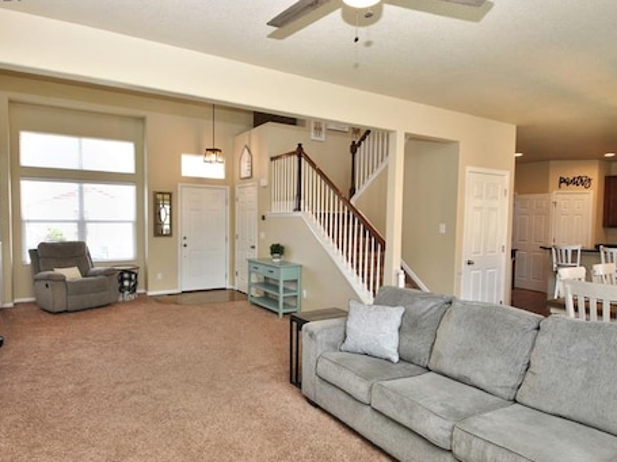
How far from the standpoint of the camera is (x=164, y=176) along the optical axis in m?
7.43

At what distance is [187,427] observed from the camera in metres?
2.72

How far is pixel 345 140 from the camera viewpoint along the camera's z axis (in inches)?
311

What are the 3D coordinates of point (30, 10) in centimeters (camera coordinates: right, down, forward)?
(-188, -149, 282)

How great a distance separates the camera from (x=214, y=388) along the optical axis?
335cm

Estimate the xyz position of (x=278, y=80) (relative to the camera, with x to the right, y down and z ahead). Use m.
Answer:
(-0.29, -1.41, 4.02)

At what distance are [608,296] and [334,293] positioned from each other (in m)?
3.08

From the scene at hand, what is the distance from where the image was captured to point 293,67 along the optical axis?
153 inches

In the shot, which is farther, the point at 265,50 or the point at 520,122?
the point at 520,122

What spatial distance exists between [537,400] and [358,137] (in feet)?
20.3

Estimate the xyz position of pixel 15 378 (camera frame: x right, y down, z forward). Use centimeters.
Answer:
(-248, 125, 343)

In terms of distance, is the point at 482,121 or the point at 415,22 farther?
the point at 482,121

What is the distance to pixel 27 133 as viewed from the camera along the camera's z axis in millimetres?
6539

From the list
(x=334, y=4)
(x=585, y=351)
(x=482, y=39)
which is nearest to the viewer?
(x=585, y=351)

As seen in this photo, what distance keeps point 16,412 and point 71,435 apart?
60 centimetres

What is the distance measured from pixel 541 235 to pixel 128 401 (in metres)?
8.68

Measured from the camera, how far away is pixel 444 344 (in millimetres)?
2648

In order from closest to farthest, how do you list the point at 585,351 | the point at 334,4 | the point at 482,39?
the point at 585,351 < the point at 334,4 < the point at 482,39

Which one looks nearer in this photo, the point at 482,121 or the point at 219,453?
the point at 219,453

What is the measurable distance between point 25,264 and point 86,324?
223 centimetres

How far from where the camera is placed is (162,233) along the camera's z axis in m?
7.44

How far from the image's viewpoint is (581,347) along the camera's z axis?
6.90ft

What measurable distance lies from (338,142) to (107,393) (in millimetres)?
5843
